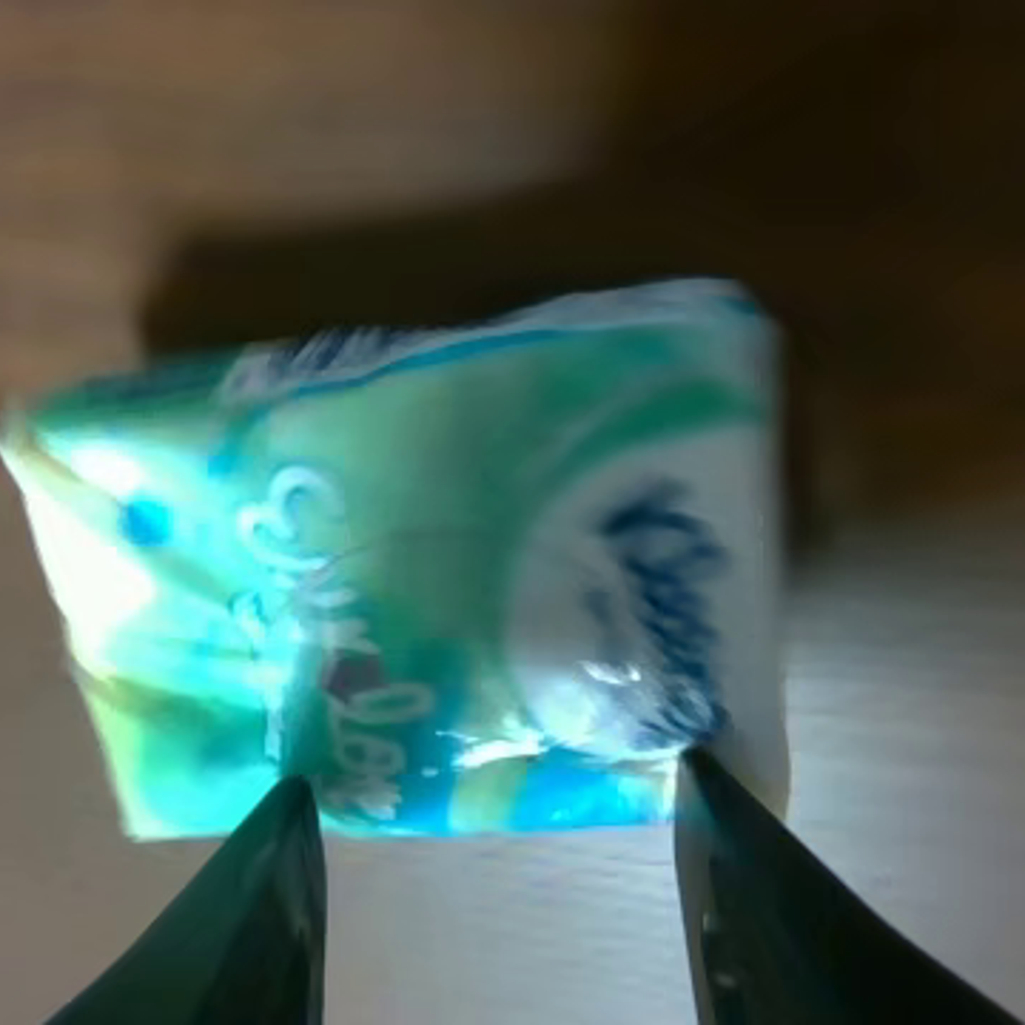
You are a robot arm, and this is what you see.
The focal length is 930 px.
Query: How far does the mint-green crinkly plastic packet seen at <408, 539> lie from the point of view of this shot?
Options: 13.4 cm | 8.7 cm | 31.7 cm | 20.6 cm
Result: 8.7 cm
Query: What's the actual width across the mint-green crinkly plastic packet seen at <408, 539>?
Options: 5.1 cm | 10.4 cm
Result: 5.1 cm
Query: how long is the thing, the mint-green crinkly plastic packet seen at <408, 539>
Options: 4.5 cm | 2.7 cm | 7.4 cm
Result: 7.4 cm
